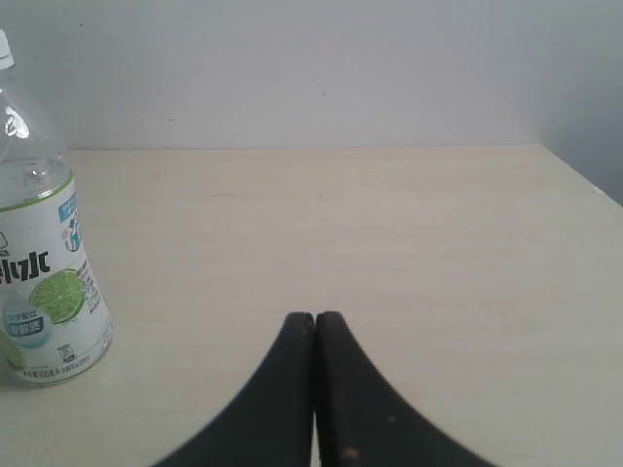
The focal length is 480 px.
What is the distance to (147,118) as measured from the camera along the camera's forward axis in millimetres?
678

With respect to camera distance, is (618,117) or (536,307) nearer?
(536,307)

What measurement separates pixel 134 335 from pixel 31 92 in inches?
17.26

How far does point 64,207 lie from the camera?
0.288 metres

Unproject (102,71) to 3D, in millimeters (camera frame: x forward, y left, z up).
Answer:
(636, 273, 185)

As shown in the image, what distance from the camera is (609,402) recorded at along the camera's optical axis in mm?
335

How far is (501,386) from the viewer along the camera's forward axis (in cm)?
34.4

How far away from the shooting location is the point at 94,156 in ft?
2.168

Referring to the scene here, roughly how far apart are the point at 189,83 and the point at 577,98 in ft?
1.777

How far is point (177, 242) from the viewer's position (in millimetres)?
491

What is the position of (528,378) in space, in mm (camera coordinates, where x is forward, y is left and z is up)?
(350, -157, -121)

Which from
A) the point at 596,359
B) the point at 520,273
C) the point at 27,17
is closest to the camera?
the point at 596,359

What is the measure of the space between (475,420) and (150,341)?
0.243 metres

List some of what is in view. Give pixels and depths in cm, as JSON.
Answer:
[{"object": "bottle", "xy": [44, 273], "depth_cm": 29.7}]

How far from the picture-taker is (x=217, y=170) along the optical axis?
632 millimetres

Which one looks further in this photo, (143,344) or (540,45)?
(540,45)

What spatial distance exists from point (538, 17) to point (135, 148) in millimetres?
573

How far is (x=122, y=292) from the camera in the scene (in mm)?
425
